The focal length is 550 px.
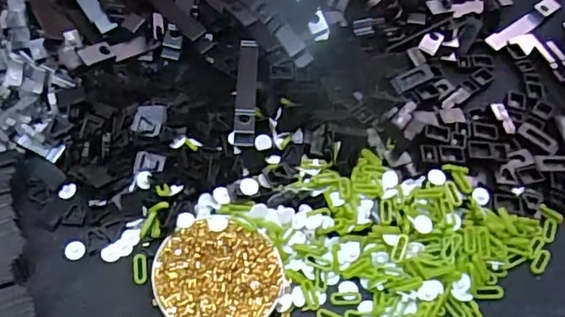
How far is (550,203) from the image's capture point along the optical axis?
1.282ft

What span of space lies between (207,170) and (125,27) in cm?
13.9

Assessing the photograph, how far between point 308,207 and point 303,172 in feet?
0.093

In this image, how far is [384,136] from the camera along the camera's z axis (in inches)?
15.79

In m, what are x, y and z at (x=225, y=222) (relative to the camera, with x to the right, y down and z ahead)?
(-0.036, 0.040, 0.347)

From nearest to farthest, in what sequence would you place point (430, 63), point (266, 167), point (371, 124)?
point (266, 167), point (371, 124), point (430, 63)

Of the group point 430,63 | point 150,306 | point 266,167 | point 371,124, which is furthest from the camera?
point 430,63

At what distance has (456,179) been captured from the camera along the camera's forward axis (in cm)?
38.6

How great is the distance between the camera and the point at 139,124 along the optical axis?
374 millimetres

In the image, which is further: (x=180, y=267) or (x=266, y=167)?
(x=266, y=167)

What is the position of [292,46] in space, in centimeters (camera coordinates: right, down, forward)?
(0.8, -8.8, 43.5)

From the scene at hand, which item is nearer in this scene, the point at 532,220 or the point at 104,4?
the point at 532,220

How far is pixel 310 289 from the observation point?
0.338 meters

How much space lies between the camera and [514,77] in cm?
46.6

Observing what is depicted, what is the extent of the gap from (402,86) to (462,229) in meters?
0.122

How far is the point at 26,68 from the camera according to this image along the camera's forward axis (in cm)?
37.9

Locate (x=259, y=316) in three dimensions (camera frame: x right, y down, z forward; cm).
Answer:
(-1.3, 9.1, 32.0)

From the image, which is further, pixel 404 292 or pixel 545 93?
pixel 545 93

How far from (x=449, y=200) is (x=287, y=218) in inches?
4.29

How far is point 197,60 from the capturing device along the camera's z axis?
1.425 ft

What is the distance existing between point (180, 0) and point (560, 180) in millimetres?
314

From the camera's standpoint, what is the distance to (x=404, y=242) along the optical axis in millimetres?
347

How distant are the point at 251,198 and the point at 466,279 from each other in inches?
5.55
